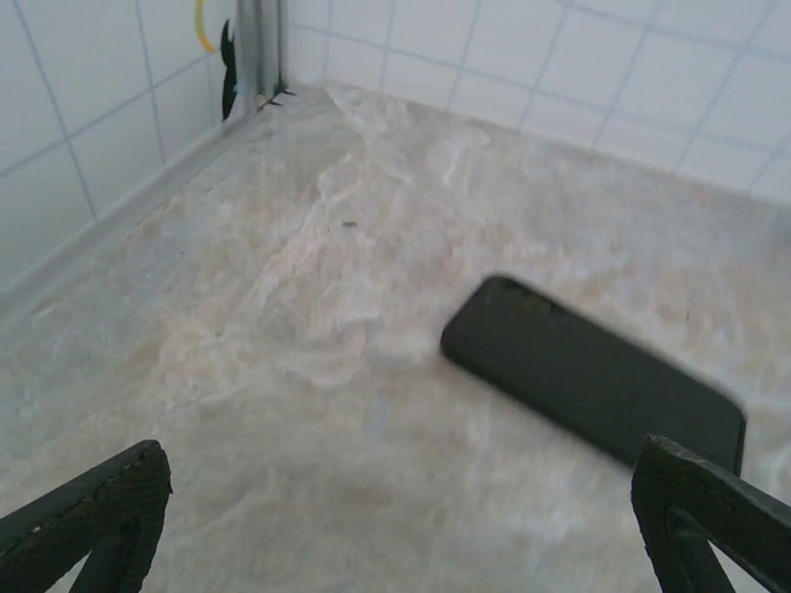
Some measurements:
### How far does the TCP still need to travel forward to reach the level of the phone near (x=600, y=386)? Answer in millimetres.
Approximately 124 mm.

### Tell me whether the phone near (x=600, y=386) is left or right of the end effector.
Right.

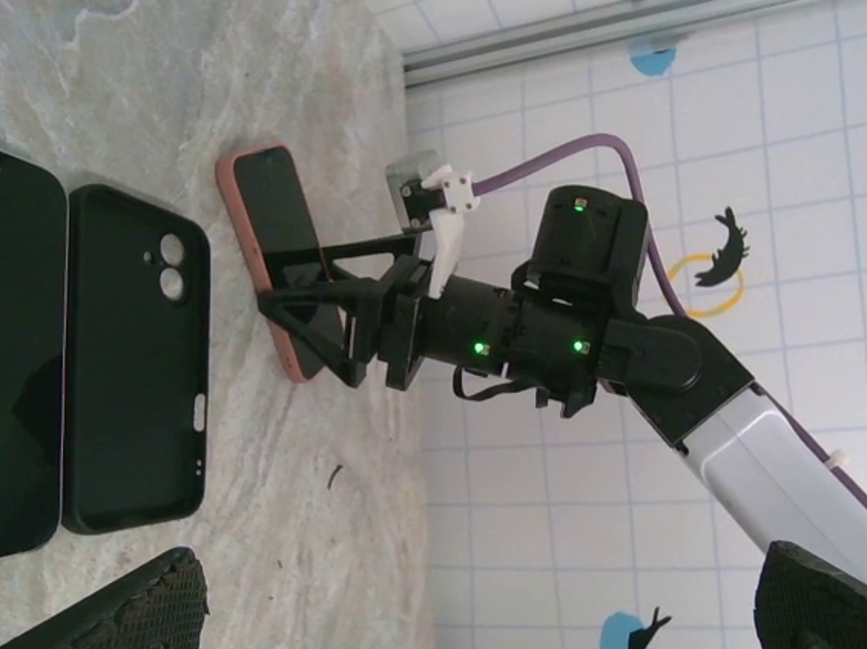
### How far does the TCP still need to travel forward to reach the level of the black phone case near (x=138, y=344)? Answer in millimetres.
Approximately 181 mm.

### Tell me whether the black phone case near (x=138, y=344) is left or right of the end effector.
Left.

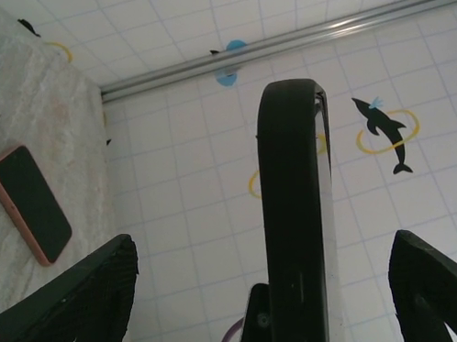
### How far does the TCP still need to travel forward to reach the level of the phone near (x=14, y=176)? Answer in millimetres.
Approximately 277 mm.

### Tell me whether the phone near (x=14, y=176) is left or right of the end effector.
Left.

